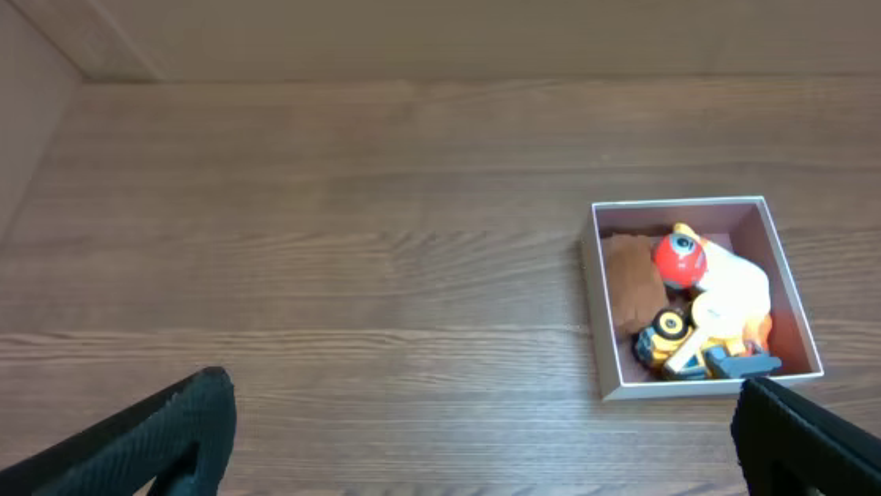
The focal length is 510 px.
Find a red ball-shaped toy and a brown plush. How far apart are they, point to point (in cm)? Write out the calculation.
Red ball-shaped toy: at (681, 261), depth ≈ 53.3 cm
Brown plush: at (638, 299), depth ≈ 52.2 cm
Offset across the image ≈ 6.1 cm
Depth offset = 53.3 - 52.2 = 1.1 cm
Distance = √(offset across the image² + depth offset²) = √(6.1² + 1.1²) = 6.2 cm
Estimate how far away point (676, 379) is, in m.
0.516
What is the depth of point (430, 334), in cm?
58.0
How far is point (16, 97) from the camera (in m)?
0.648
